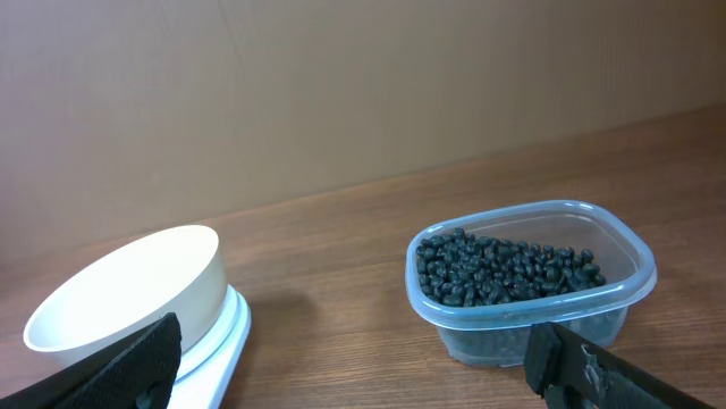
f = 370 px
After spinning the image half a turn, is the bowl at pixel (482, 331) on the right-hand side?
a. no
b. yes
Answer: a
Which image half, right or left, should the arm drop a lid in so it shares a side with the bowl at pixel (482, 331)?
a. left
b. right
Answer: b
